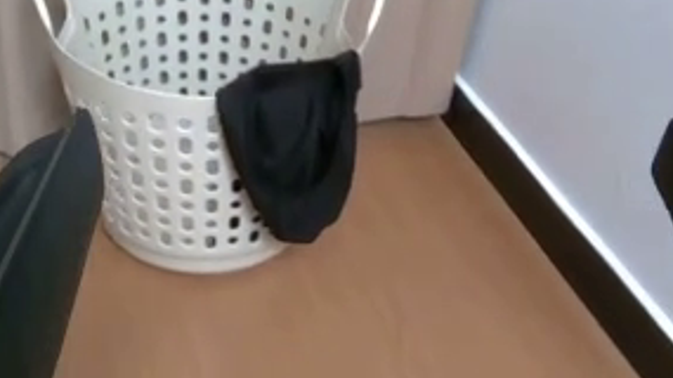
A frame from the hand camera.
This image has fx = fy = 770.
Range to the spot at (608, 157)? approximately 109.5 centimeters
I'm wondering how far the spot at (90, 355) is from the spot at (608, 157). approximately 75.6 centimeters
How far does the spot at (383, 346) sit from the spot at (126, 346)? approximately 34.5 centimeters
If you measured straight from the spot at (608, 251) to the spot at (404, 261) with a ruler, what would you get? approximately 29.7 centimeters
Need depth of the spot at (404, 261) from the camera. approximately 119.2 centimeters
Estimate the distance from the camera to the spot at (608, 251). approximately 110.9 centimeters
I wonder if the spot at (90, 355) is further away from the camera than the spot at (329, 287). no
